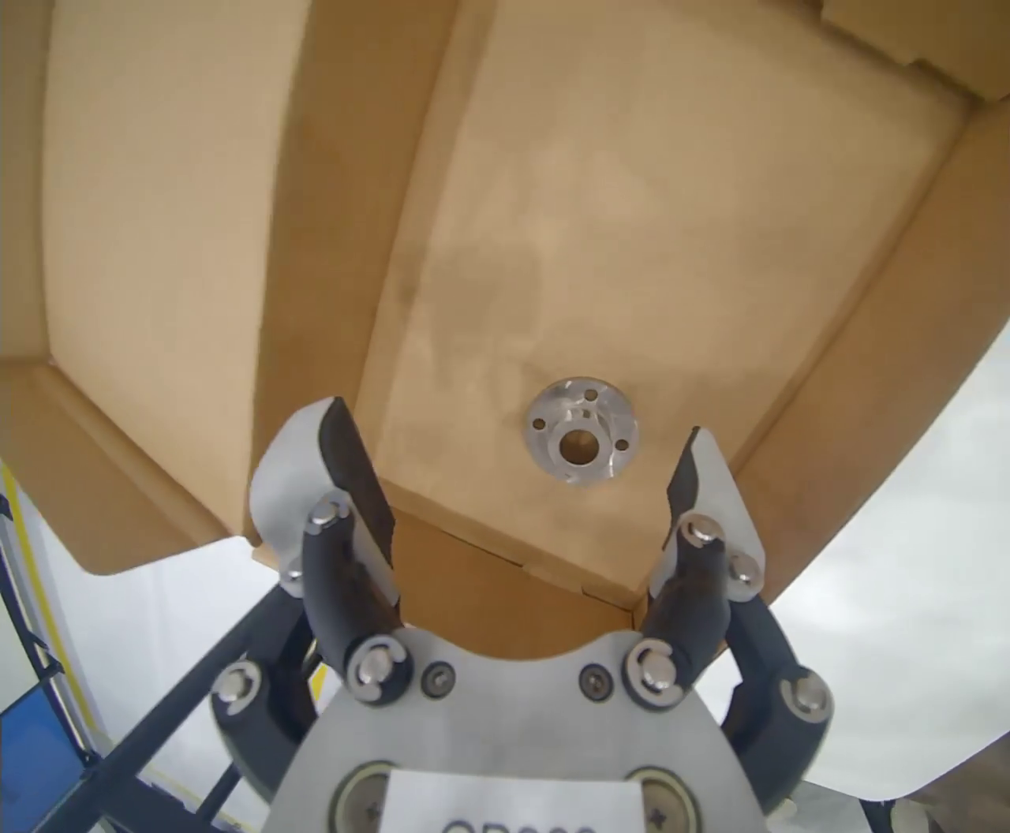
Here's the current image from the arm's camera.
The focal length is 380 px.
Let's figure out how wide the round metal flange is.
A. 5.5 centimetres
B. 3.1 centimetres
A. 5.5 centimetres

